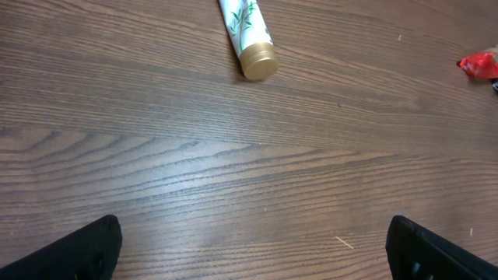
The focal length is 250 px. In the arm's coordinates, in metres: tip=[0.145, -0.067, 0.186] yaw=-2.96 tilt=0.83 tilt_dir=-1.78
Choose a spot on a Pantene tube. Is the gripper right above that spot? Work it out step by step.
Pantene tube: at (246, 26)
Where the gripper would land: (176, 220)
Offset right in the picture ≈ 0.061 m
Offset up in the picture ≈ 0.241 m
Picture right, in the arm's axes = (cos(yaw), sin(yaw)) = (cos(-2.96), sin(-2.96)) = (-0.984, -0.181)
Picture up, in the arm's axes = (-sin(yaw), cos(yaw)) = (0.181, -0.984)
Move = offset right * picture right + offset up * picture up = 0.061 * (-0.984, -0.181) + 0.241 * (0.181, -0.984) = (-0.016, -0.248) m
Target = tip + move = (0.145, -0.067) + (-0.016, -0.248) = (0.129, -0.315) m
Distance to move = sqrt((-0.016)^2 + (-0.248)^2) = 0.249 m
Lined up (within 0.02 m)? 0.249 >= 0.02, so no
